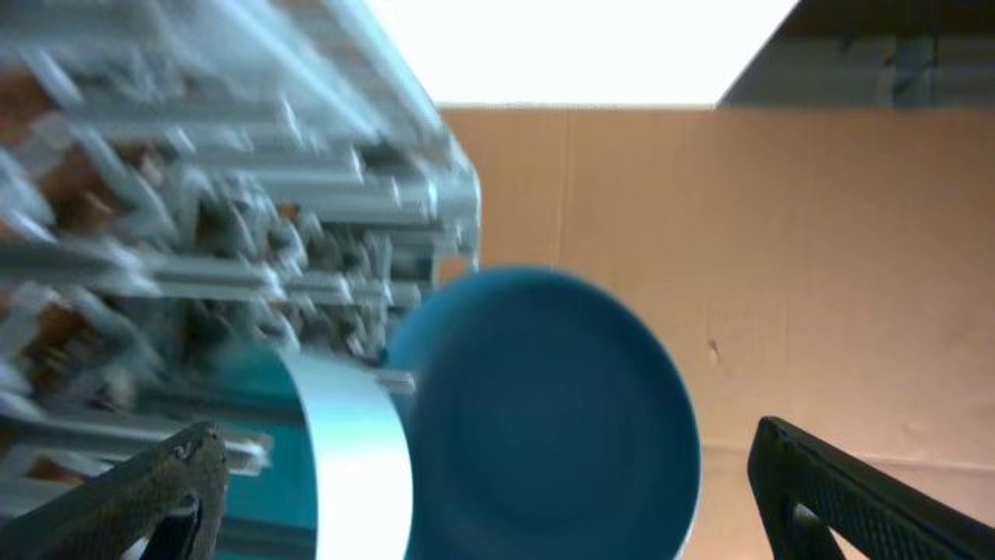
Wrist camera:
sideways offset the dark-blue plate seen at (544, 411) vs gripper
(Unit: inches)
1.3 inches to the right.
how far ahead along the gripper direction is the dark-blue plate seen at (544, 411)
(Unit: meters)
Around 0.192 meters.
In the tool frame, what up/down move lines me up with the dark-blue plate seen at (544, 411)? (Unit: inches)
5.7 inches down.
